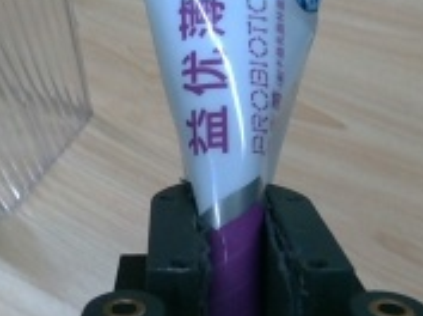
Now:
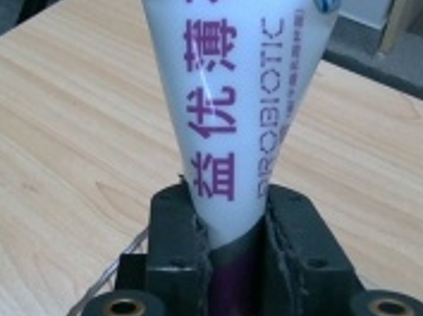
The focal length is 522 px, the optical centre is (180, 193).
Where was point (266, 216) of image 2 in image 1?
on the gripper
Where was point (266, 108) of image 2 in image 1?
moved
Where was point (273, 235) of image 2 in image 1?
on the gripper
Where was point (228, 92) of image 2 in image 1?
moved
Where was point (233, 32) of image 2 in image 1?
moved
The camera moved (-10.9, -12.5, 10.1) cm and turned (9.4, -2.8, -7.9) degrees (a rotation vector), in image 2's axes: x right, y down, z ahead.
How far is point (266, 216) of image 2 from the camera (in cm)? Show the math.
In image 1: it moves with the camera, so can't triangulate
Estimated depth: about 9.2 cm
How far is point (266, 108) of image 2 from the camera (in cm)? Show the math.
In image 1: it moved, so can't triangulate
Estimated depth: about 8.0 cm
